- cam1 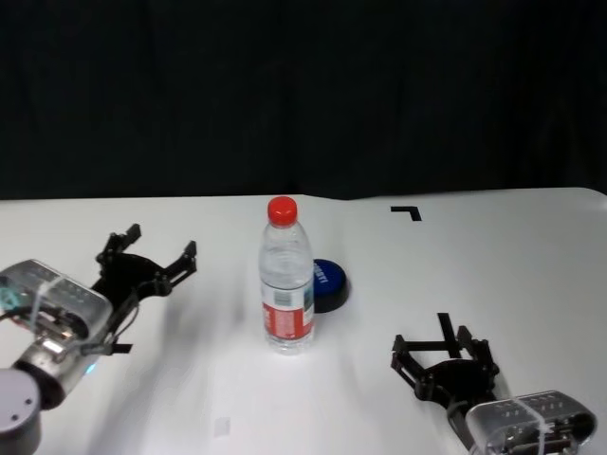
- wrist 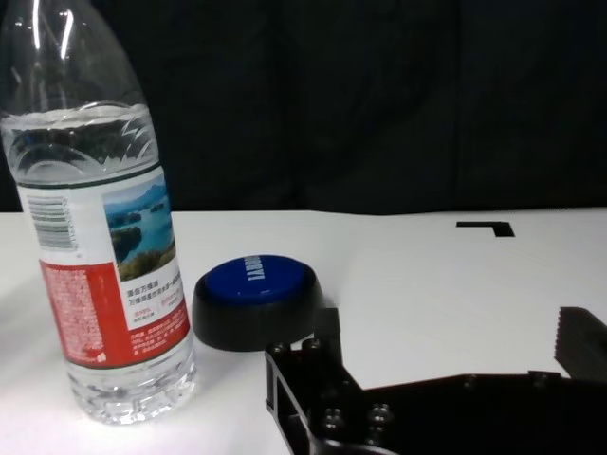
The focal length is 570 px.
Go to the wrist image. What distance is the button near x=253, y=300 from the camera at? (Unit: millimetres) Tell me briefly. Maybe 342 mm.
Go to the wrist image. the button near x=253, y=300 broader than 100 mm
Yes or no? No
